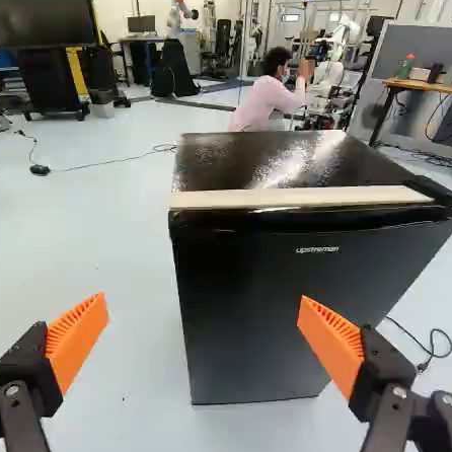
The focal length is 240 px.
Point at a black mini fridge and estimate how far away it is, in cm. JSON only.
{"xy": [282, 216], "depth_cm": 36.6}
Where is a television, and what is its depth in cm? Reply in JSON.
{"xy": [9, 21], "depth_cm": 270.4}
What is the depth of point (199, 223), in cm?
36.2
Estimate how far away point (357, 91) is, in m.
2.54
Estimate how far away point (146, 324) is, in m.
1.08
